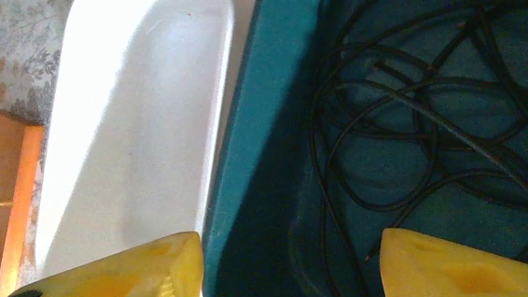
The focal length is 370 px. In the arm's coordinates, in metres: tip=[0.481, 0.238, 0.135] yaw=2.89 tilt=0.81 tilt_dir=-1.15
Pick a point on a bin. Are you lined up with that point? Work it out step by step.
Bin: pixel (267, 121)
Where the gripper would land if it went straight down: (406, 209)
Error right in the picture ≈ -0.057 m
Error up in the picture ≈ 0.045 m
Picture right, in the arm's axes = (cos(yaw), sin(yaw)) = (cos(2.89), sin(2.89)) = (-0.969, 0.249)
Picture up, in the arm's axes = (-sin(yaw), cos(yaw)) = (-0.249, -0.969)
Move = error right · picture right + error up · picture up = -0.057 · (-0.969, 0.249) + 0.045 · (-0.249, -0.969) = (0.044, -0.058) m
New position = tip + move = (0.481, 0.238) + (0.044, -0.058) = (0.525, 0.180) m
Length of the move = √(0.044² + (-0.058)²) = 0.073 m
Lined up (within 0.02 m)? 0.073 ≥ 0.02, so no
